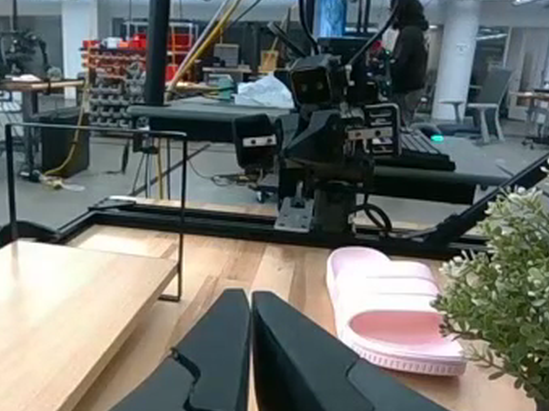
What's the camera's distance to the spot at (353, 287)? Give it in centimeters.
It's about 50.4 cm away.
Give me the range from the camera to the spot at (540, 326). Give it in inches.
11.0 in, roughly.
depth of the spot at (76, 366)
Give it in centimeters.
Its depth is about 34.6 cm.
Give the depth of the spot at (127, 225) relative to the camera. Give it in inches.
Maybe 29.6 in.
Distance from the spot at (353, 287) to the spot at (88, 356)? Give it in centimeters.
~25.4 cm
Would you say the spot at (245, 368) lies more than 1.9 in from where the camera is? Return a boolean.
True
